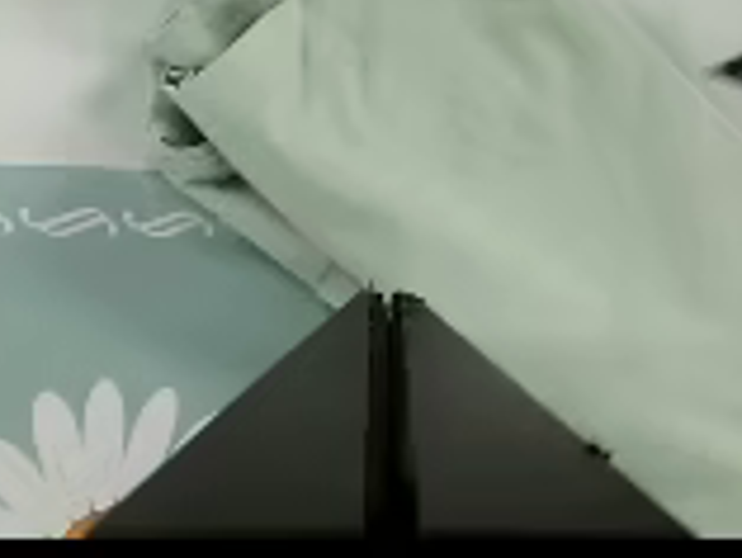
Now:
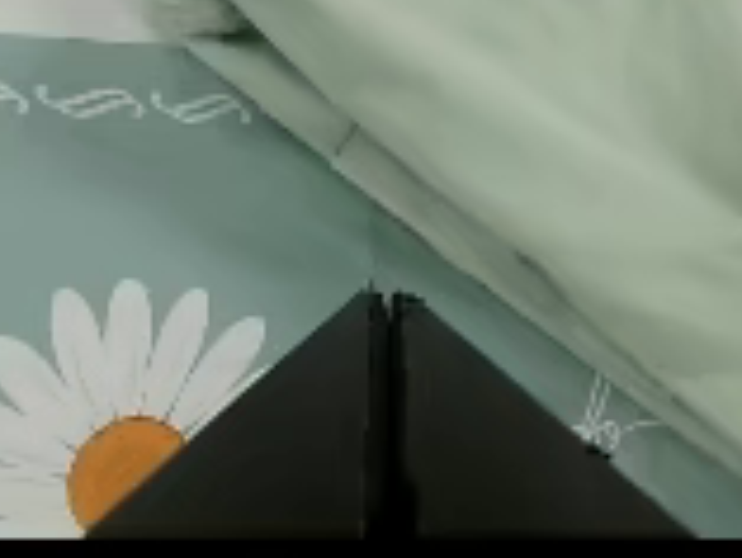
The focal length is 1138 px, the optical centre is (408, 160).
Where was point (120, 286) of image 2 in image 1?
[96, 387]
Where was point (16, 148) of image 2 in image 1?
[2, 267]
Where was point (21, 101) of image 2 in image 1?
[6, 223]
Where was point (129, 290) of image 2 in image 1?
[105, 391]
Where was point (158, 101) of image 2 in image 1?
[130, 220]
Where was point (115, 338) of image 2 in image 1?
[92, 435]
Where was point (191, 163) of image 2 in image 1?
[160, 275]
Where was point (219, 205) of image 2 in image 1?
[186, 312]
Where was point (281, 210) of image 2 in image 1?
[242, 315]
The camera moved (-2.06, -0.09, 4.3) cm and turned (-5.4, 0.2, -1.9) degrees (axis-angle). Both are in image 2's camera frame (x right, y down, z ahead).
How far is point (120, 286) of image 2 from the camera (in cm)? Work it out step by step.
Same point in image 1: (96, 387)
Lens distortion: small
With the camera's turn undone = (96, 387) rotated by (5.4, -0.2, 1.9) degrees = (91, 267)
Shift in x = 91 - 120 = -29 px
Pixels from centre = 91 - 408 = -317 px
Depth = (focal length · move right - pixels from centre · move ahead) / shift = (1138 · (-2.06) - (-317) · 4.3) / (-29) = (-2344.28 - (-1363.1)) / (-29) = -981.18 / (-29) = 33.8 cm
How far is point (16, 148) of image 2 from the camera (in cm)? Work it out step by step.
Same point in image 1: (2, 267)
Lens distortion: small
With the camera's turn undone = (2, 267) rotated by (5.4, -0.2, 1.9) degrees = (-2, 146)
Shift in x = -2 - 16 = -18 px
Pixels from centre = -2 - 408 = -410 px
Depth = (focal length · move right - pixels from centre · move ahead) / shift = (1138 · (-2.06) - (-410) · 4.3) / (-18) = (-2344.28 - (-1763)) / (-18) = -581.28 / (-18) = 32.3 cm
